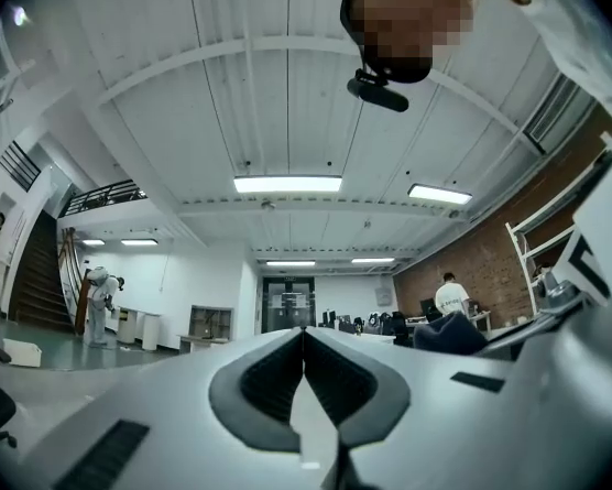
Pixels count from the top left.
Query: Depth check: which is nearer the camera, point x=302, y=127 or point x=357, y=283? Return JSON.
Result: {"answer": "point x=302, y=127"}
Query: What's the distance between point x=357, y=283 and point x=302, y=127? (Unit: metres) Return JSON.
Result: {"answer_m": 4.60}
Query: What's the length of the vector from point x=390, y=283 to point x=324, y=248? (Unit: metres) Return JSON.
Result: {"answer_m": 2.72}
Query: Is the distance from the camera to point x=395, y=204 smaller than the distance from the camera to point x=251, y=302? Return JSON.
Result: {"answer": true}
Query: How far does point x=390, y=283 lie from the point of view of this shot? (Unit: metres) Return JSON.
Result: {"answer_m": 5.13}
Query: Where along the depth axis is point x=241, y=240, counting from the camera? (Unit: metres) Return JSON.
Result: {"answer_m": 3.66}
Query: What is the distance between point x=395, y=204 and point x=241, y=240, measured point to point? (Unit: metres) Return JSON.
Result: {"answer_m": 3.29}
